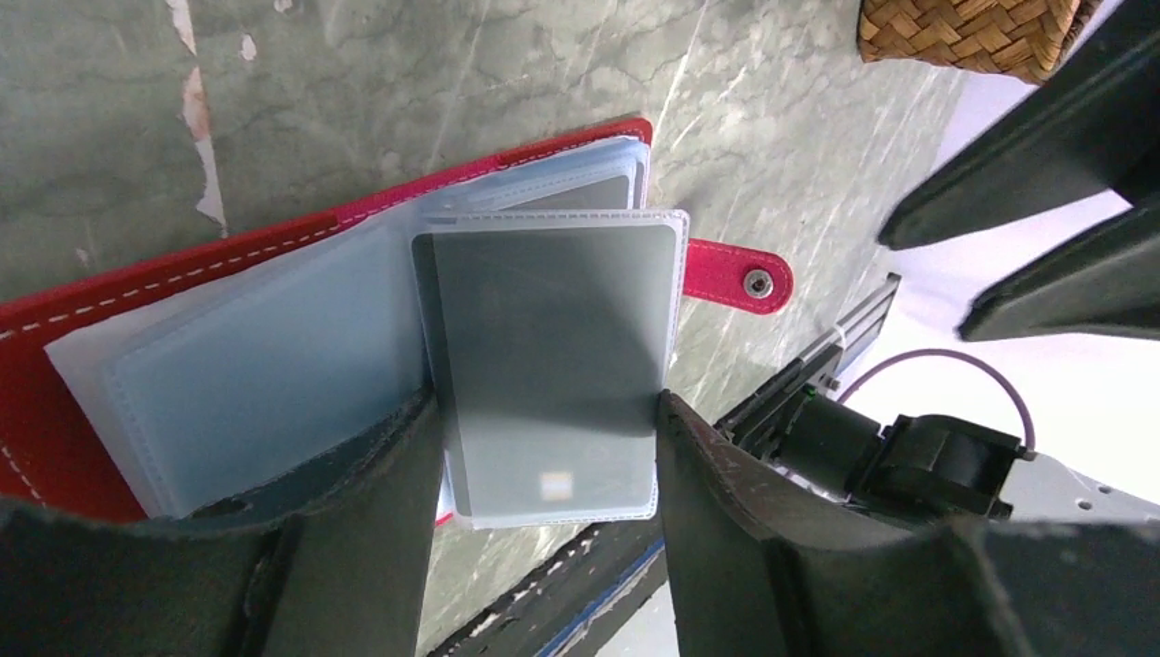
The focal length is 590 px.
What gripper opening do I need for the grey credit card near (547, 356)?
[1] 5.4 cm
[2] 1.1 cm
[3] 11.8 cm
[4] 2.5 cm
1
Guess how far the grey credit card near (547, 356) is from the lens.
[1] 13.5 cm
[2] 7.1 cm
1
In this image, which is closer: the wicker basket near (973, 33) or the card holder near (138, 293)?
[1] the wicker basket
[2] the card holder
2
